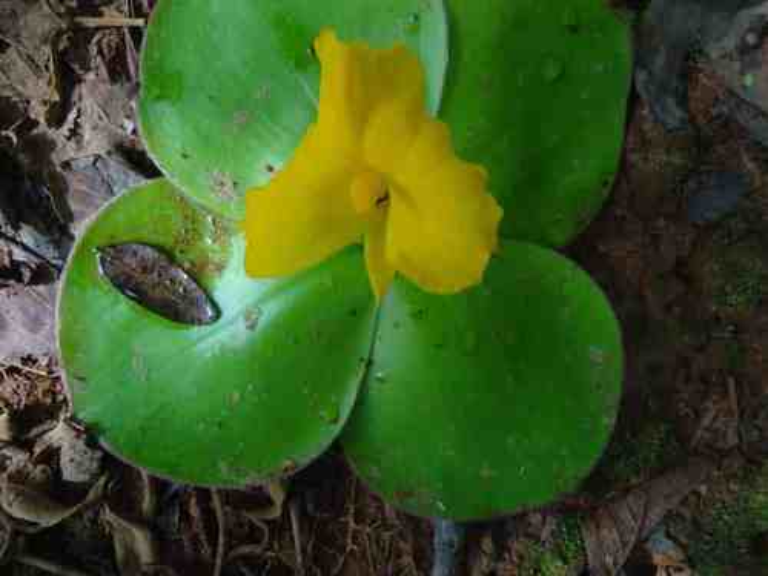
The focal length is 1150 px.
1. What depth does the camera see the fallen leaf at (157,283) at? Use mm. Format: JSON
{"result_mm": 251}
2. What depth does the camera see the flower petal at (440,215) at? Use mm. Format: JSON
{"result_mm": 200}
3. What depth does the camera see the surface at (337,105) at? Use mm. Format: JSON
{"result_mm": 195}
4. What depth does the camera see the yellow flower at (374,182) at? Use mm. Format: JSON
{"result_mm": 207}
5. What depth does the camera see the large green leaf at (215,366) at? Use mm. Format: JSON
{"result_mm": 248}
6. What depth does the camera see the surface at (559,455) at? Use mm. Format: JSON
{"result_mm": 242}
